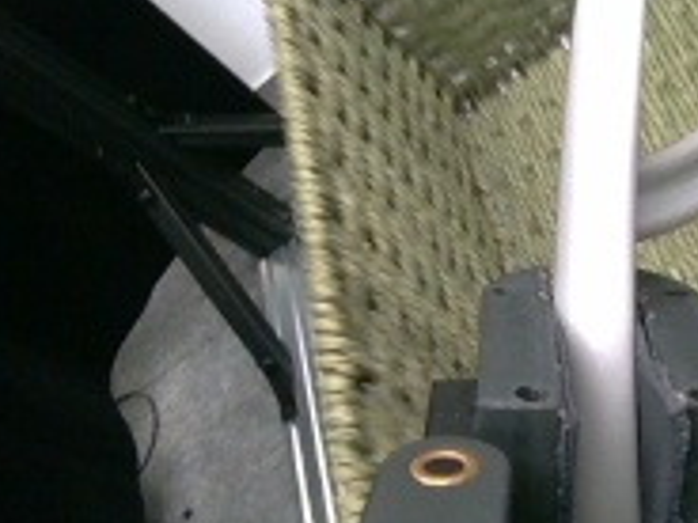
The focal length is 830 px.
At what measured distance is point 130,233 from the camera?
52.40 inches

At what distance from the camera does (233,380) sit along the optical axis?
1274 mm

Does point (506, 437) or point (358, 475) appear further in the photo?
point (358, 475)

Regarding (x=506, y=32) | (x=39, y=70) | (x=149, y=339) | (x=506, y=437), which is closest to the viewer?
(x=506, y=437)

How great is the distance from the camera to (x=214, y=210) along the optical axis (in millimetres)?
1297

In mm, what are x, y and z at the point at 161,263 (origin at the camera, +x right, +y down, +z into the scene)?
(-288, 5, 1381)

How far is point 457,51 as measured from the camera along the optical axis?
0.334 m

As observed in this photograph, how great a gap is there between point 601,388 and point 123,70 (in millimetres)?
1196

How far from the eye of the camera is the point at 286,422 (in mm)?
1163

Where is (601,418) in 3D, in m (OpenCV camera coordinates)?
(0.028, 0.017, 0.087)

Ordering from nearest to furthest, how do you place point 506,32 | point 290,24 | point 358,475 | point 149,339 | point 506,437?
point 506,437
point 358,475
point 290,24
point 506,32
point 149,339

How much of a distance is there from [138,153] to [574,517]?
1173 mm

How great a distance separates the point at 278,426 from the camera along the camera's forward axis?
117.5cm

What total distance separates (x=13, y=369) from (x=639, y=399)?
1.242m

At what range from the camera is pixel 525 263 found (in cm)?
29.5

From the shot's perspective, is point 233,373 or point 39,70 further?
point 233,373

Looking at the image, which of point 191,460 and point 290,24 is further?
point 191,460

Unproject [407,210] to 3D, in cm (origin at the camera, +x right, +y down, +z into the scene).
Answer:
(1.8, -1.5, 24.8)

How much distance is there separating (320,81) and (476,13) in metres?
0.109

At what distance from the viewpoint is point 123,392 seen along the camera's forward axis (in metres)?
1.438

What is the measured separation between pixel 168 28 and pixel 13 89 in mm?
230

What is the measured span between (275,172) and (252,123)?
0.111m

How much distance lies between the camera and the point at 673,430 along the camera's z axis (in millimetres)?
75
